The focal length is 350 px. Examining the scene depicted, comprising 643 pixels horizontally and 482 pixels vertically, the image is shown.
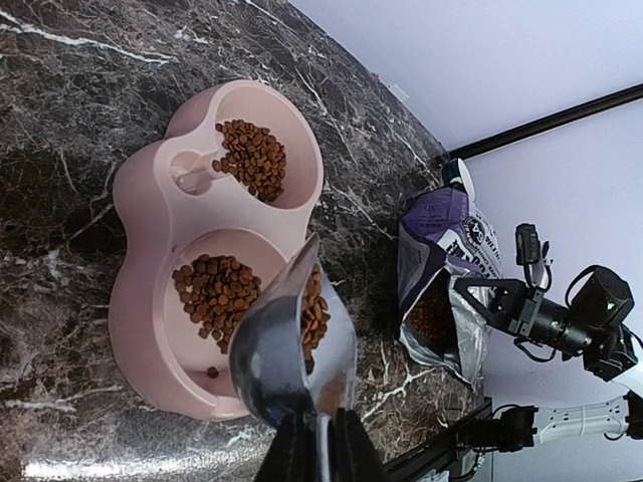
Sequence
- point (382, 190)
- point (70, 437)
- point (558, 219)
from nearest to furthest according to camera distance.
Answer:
point (70, 437), point (382, 190), point (558, 219)

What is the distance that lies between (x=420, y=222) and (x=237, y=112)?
0.32 m

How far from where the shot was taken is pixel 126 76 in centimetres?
24.8

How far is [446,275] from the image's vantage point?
49.9 centimetres

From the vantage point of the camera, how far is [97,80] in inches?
8.93

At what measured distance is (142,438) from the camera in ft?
0.64

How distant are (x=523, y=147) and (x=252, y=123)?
0.89 m

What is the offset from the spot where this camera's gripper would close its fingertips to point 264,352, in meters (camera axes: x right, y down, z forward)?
(-0.017, -0.021, 0.008)

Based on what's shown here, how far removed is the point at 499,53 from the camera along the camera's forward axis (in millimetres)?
617

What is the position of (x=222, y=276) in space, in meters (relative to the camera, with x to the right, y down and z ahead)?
(-0.071, 0.027, 0.265)

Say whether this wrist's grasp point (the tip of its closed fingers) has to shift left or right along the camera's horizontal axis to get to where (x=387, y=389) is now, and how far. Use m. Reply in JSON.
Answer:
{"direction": "right", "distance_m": 0.096}

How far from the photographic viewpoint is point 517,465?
669 millimetres

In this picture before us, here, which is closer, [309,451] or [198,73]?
[309,451]

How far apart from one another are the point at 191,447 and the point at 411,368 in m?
0.36

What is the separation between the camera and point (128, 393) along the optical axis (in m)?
0.20

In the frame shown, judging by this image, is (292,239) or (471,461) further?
(471,461)

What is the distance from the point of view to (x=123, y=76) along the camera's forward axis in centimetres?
24.6

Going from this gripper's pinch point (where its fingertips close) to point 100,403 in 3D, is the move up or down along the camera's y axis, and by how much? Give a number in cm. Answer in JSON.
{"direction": "down", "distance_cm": 5.2}

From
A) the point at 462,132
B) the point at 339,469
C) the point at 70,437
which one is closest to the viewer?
the point at 339,469

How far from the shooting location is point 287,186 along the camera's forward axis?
13.54 inches

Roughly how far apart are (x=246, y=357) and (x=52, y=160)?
20.9 cm

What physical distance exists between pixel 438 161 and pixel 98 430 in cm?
88.0

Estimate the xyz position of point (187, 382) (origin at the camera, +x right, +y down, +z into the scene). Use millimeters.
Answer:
(-75, 83, 185)

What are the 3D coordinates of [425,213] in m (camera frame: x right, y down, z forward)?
(0.176, -0.045, 0.519)

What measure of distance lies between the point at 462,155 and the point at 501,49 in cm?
41.6

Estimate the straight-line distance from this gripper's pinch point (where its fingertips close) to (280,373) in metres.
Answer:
0.02

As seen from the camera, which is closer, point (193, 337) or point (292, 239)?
point (193, 337)
